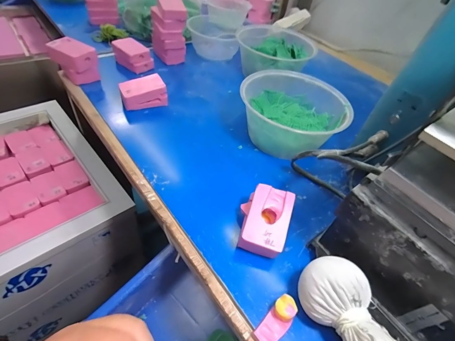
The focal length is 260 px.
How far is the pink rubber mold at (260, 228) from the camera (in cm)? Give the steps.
Edges: (270, 185), (254, 253)
Physical span ~ 7.9 cm
Apparent span = sqrt((270 - 254)**2 + (253 - 185)**2) = 70 px
Distance from the camera = focal length * physical span / apparent span = 260 * 7.9 / 70 = 29.3 cm
